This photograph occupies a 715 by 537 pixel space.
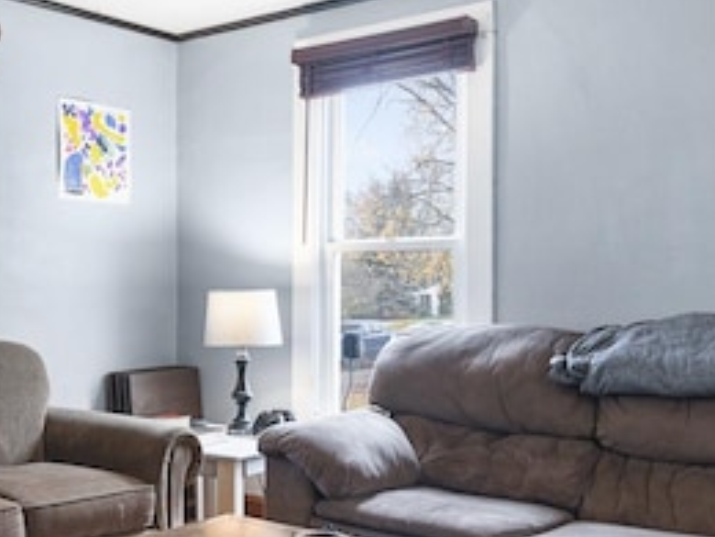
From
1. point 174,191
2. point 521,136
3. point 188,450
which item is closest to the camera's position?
point 188,450

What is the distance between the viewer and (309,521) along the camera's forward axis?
3.28m

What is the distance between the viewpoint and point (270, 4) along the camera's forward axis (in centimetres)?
456

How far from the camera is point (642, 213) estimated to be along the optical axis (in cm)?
385

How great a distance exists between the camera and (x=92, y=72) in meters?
4.55

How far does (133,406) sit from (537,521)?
6.79 feet

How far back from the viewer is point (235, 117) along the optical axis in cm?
482

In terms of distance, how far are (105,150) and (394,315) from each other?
5.03 ft

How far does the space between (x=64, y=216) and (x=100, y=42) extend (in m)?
0.85

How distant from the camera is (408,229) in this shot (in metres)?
4.40

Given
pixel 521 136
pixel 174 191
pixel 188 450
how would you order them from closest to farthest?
1. pixel 188 450
2. pixel 521 136
3. pixel 174 191

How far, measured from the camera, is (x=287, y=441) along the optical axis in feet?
10.8

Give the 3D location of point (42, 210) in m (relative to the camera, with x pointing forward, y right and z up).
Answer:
(4.30, -1.39, 0.26)

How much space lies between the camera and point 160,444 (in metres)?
3.28

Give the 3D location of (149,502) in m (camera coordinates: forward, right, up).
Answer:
(3.20, -0.67, -0.76)

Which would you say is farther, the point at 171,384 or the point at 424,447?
the point at 171,384

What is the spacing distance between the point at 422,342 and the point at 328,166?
3.68ft

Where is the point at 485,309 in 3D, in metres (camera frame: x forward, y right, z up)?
(4.12, 0.48, -0.16)

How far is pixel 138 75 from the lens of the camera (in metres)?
4.81

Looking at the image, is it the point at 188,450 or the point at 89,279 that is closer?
the point at 188,450

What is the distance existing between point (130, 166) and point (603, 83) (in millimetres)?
2121

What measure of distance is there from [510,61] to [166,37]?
1759 millimetres

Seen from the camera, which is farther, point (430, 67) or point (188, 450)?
point (430, 67)
